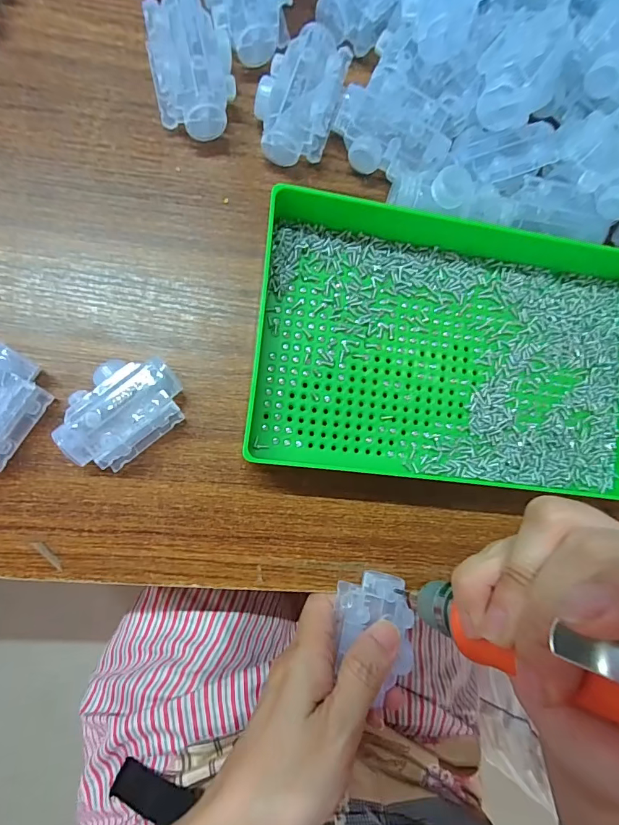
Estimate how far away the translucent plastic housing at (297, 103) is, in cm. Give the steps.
Opposite edges: (321, 24), (275, 165)
Real span: about 8.8 cm
Span in pixels = sqrt((321 - 275)^2 + (165 - 24)^2) = 148 px
Focal length: about 410 px
Distance from the camera = focal length * real span / span in pixels = 410 * 8.8 / 148 = 24.4 cm
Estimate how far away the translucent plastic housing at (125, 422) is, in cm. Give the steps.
Opposite edges: (63, 454), (171, 370)
Real span: about 7.6 cm
Span in pixels = sqrt((171 - 63)^2 + (454 - 370)^2) = 137 px
Distance from the camera = focal length * real span / span in pixels = 410 * 7.6 / 137 = 22.7 cm
